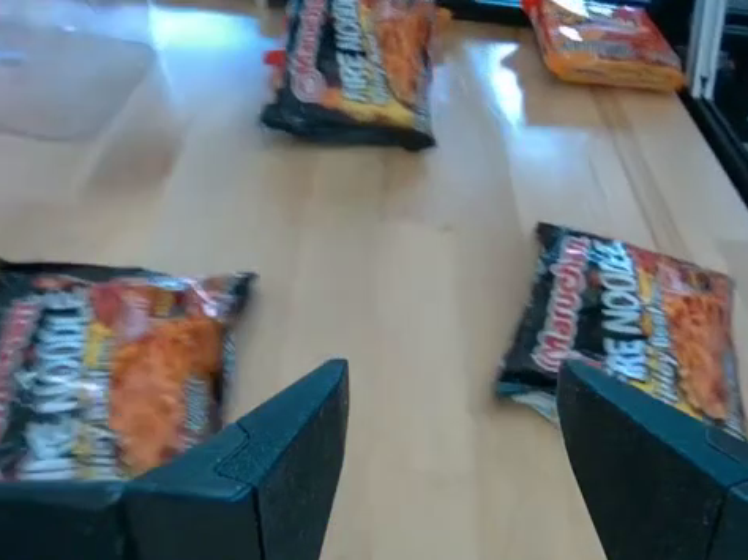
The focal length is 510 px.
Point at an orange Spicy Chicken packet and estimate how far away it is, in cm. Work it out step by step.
Position in the image: (605, 46)
Edges: (536, 37), (673, 50)
Size in the image = √((673 - 536)² + (50 - 37)²) = 138 px
Actual size ≈ 12.6 cm
Depth = focal length · actual size / size in the image = 510 · 12.6 / 138 = 46.6 cm
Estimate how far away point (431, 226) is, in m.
0.334
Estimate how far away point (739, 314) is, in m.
0.315
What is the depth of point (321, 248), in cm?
31.1
